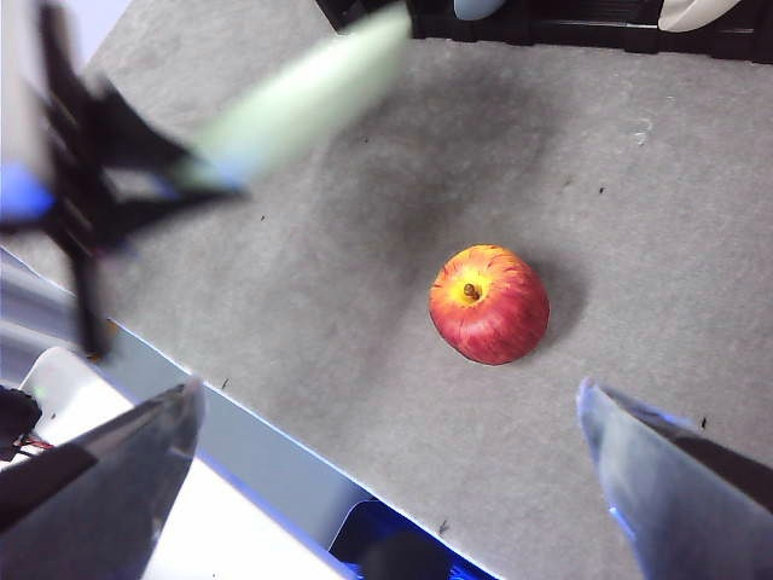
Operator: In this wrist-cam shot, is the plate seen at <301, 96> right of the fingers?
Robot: no
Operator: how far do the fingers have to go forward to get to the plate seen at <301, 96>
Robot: 174 mm
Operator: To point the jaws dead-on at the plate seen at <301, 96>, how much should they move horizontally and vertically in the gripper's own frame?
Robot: left by 47 mm and up by 63 mm
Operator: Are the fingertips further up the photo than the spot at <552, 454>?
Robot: yes
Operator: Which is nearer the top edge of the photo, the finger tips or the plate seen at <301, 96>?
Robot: the plate seen at <301, 96>
